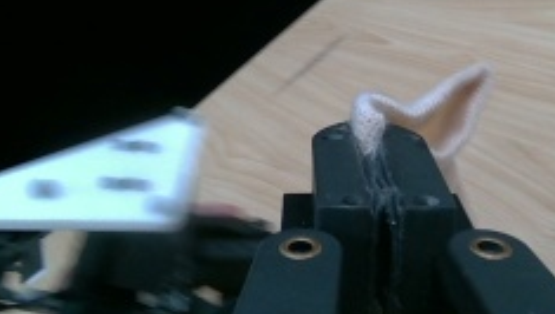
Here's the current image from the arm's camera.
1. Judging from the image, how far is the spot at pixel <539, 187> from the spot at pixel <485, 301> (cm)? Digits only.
24.5
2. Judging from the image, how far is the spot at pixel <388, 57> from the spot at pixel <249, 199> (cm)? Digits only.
16.2
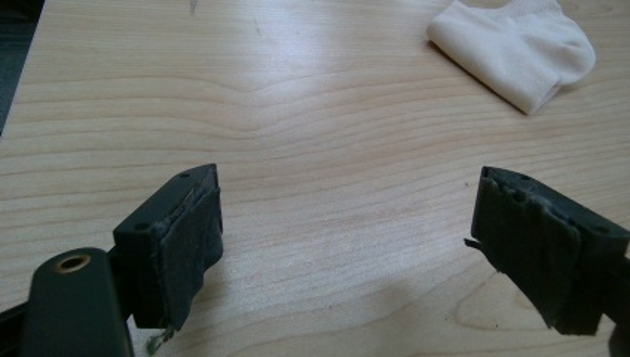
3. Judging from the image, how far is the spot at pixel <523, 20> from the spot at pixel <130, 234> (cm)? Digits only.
25.7
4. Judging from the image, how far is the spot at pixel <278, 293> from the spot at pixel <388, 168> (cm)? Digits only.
7.2
